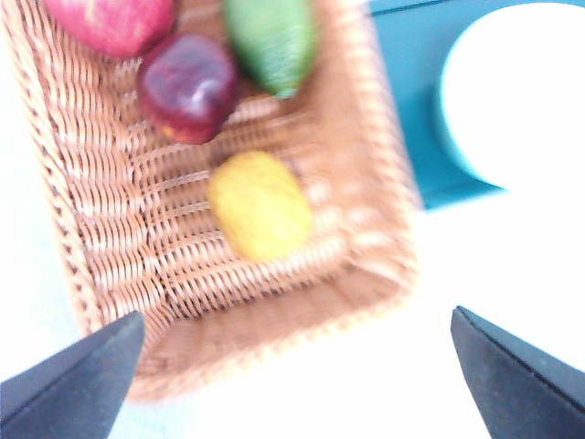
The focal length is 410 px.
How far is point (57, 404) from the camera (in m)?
0.085
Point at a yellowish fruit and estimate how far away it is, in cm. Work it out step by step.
Location: (260, 206)
Edges: (235, 155), (284, 257)
Span in the image = sqrt((284 - 235)^2 + (257 - 155)^2) = 113 px
Actual span ≈ 6.8 cm
Distance from the camera = focal length * actual span / span in the image = 410 * 6.8 / 113 = 24.7 cm
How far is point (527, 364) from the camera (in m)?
0.088
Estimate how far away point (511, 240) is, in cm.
30.7
